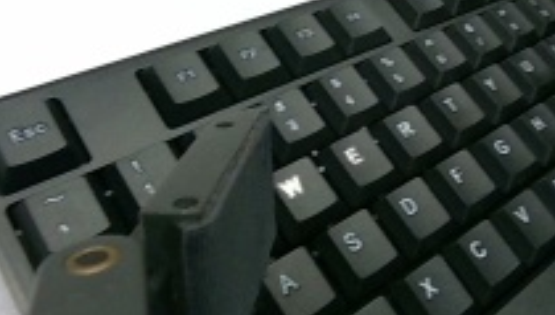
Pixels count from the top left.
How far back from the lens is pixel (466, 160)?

15.6 cm

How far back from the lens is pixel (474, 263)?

14.1 cm

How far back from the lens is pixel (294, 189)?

14.1 cm

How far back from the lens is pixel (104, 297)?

6.7 cm

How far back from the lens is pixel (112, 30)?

18.3 cm

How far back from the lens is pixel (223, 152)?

8.9 cm

